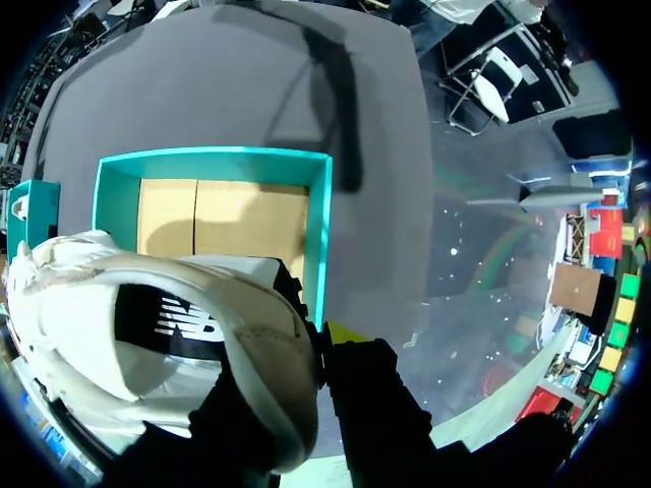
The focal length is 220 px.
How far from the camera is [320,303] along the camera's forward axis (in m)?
0.270

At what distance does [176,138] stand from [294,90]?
0.873 ft

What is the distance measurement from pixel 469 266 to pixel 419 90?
150.2cm

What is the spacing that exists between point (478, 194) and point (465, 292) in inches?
32.32

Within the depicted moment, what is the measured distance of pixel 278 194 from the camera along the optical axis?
14.89 inches

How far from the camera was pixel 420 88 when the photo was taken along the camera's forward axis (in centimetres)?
42.3

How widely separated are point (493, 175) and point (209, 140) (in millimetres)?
2206

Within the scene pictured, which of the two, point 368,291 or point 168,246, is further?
point 368,291

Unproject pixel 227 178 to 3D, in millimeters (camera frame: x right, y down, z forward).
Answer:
(-160, -114, 343)

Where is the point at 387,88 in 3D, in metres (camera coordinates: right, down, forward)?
(0.167, -0.375, 0.405)

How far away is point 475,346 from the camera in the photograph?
153.7 cm

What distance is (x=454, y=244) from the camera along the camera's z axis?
1369mm

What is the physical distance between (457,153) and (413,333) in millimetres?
1545

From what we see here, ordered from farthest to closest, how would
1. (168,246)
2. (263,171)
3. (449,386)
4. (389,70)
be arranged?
1. (449,386)
2. (389,70)
3. (168,246)
4. (263,171)

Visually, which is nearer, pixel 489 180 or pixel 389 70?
pixel 389 70

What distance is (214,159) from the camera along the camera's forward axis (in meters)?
0.253

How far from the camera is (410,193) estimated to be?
43.2cm

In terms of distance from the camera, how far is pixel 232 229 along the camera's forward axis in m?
0.369

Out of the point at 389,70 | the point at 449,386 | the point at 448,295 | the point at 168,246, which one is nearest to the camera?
the point at 168,246

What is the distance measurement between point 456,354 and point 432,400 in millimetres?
565

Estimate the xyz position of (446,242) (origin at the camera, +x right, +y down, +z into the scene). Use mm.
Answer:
(915, -7, 1351)

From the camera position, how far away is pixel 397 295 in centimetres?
44.5

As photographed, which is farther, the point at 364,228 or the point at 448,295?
the point at 448,295
